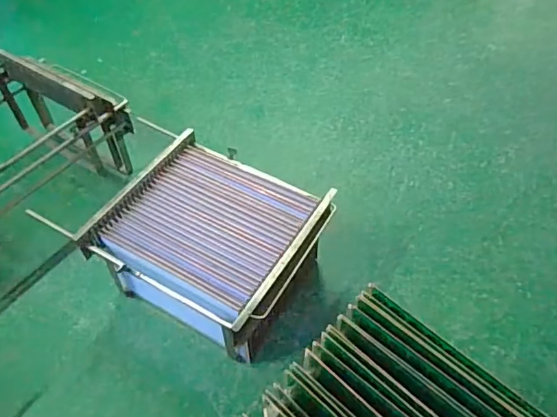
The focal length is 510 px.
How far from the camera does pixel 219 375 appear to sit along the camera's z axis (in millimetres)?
1161

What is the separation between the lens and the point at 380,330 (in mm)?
778

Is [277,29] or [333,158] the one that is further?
[277,29]

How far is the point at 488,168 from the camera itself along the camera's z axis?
1636 mm

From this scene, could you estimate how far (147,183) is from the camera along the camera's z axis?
125.2cm

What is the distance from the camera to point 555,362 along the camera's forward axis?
120.1cm

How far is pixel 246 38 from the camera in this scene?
218.1 cm

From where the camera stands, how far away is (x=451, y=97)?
1888mm

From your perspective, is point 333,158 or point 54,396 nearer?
point 54,396

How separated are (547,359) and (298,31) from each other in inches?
63.51

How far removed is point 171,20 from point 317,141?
3.471 ft

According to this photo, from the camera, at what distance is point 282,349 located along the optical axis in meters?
1.21

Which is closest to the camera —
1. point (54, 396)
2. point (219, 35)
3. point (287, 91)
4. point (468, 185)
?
point (54, 396)

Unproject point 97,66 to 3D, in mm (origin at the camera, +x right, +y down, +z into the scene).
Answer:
(-682, -535, 1913)

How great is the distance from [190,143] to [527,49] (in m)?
1.64

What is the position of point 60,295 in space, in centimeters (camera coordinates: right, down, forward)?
(-55.9, 22.4, 129.7)

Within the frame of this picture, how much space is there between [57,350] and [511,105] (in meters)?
1.70

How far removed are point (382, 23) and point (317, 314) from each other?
5.049 ft

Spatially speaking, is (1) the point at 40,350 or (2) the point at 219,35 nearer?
(1) the point at 40,350

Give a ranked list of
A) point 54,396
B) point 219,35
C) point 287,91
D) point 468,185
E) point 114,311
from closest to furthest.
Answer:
point 54,396 → point 114,311 → point 468,185 → point 287,91 → point 219,35

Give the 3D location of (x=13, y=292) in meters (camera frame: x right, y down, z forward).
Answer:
(-0.689, 0.218, 1.318)

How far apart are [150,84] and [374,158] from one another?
0.87 meters

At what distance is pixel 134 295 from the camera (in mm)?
1292
